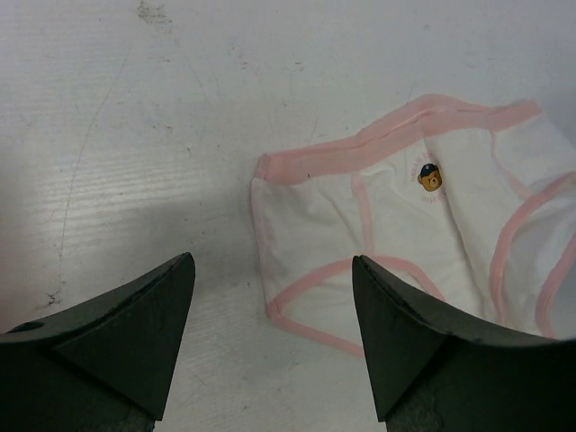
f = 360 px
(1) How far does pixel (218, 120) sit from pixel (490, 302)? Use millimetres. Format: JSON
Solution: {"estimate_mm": 266}
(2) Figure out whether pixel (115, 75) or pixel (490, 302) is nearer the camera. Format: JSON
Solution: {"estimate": "pixel (115, 75)"}
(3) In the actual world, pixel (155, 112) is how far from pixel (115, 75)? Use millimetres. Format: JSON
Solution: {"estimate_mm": 28}
